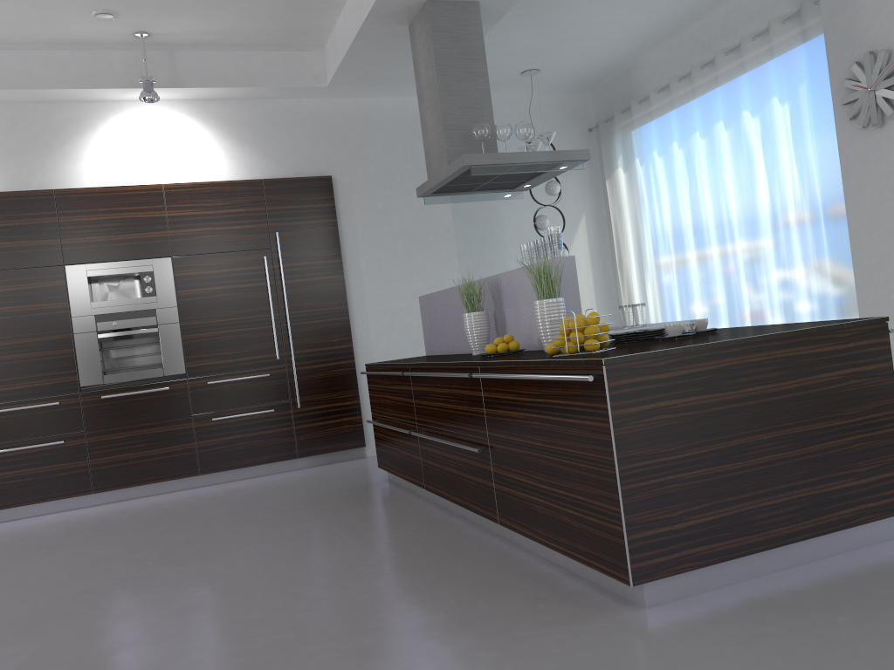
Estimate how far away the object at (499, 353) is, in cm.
396.9
